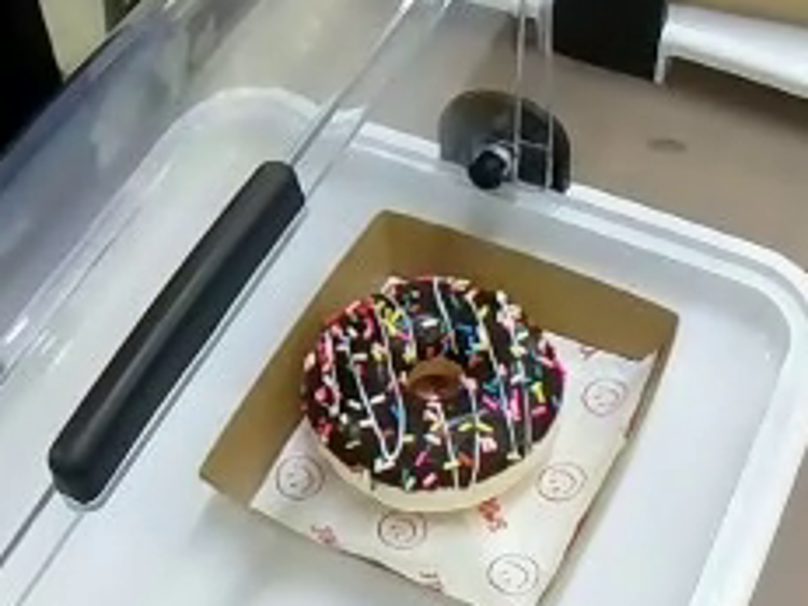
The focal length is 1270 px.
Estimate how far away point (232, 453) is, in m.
0.451
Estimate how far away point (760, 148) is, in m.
0.562
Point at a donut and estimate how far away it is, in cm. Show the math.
Location: (431, 383)
Edges: (302, 394), (561, 394)
Apparent size = 561 - 302 = 259 px
Actual size ~ 9.2 cm
Distance from the camera = focal length * actual size / apparent size = 1270 * 9.2 / 259 = 45.1 cm
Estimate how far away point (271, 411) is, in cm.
46.5
